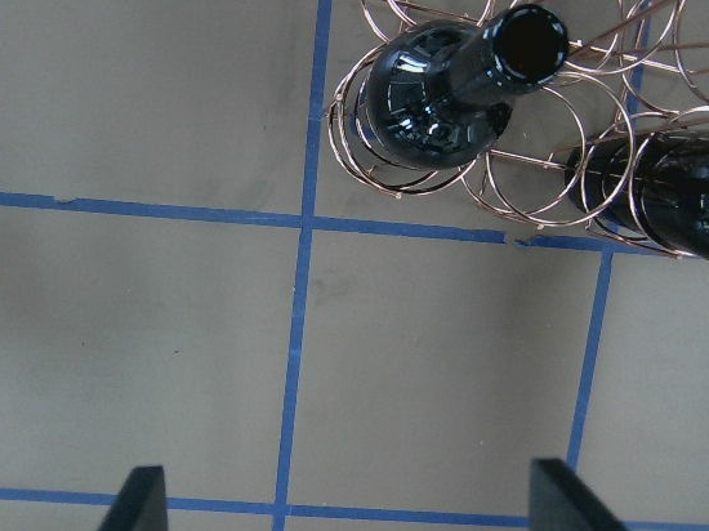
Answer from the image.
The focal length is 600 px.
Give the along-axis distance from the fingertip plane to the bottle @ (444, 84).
0.104 m ahead.
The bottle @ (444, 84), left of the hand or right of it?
My answer: right.
